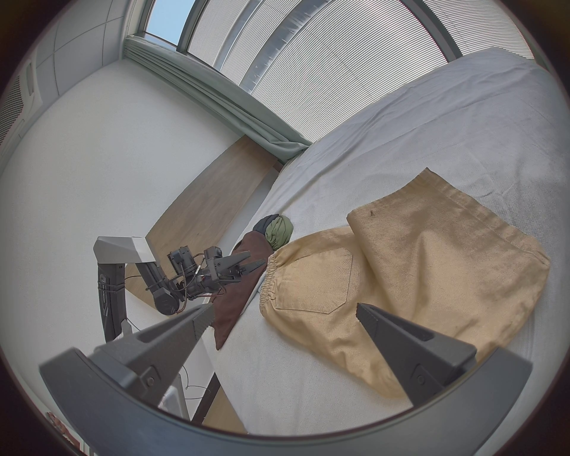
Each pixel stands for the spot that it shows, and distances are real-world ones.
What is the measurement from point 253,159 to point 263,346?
1.293 metres

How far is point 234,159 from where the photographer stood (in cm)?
114.5

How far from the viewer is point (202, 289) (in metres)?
0.307

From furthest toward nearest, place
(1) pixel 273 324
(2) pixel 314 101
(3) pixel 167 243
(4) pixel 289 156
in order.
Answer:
1. (4) pixel 289 156
2. (2) pixel 314 101
3. (3) pixel 167 243
4. (1) pixel 273 324

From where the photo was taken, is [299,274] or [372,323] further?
[299,274]

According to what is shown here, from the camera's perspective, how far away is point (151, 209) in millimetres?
763

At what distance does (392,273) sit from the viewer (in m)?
0.168

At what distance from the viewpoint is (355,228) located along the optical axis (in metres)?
0.239

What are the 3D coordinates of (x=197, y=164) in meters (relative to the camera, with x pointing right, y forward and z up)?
(-0.645, 0.997, 0.474)

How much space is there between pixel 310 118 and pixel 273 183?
0.599m

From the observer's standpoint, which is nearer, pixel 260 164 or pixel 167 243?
pixel 167 243

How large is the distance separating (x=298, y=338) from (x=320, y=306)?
0.068 m

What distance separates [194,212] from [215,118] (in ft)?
3.153

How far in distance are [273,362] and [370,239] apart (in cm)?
27.9

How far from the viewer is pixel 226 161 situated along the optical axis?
3.605 feet

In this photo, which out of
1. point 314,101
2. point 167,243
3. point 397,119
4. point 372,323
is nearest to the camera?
point 372,323

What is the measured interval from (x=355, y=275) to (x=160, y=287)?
0.415 metres

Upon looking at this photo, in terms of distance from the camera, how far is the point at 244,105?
39.14 inches

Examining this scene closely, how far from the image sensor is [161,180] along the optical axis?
83.2 cm

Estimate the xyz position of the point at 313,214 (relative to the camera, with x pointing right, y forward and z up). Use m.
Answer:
(0.087, 0.461, 0.043)

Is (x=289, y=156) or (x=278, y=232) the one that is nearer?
(x=278, y=232)

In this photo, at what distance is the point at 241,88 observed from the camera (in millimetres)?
903

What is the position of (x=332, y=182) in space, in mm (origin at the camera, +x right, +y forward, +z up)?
(158, 486, 153)
